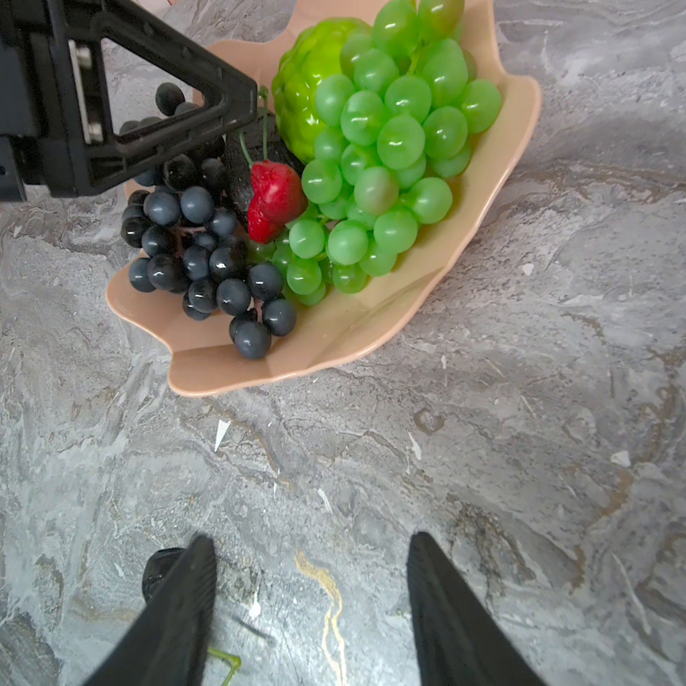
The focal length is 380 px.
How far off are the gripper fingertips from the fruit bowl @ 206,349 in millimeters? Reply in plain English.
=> Measured at the fingertips, my distance to the fruit bowl @ 206,349 is 139 mm.
